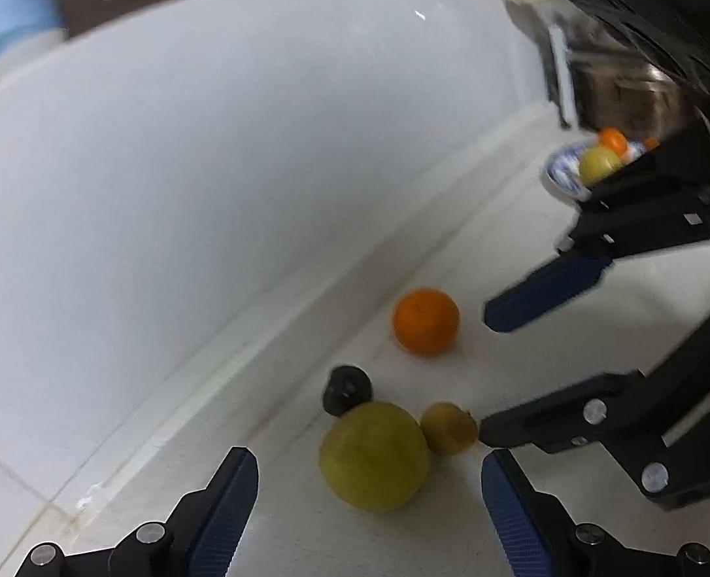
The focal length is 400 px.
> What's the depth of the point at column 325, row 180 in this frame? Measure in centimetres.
About 25.4 cm
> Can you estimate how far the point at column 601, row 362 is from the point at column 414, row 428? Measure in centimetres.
About 11.6 cm
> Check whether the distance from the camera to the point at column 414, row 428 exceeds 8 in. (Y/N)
N
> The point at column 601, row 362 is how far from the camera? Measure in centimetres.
About 18.8 cm
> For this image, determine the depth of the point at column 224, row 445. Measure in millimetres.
About 212 mm
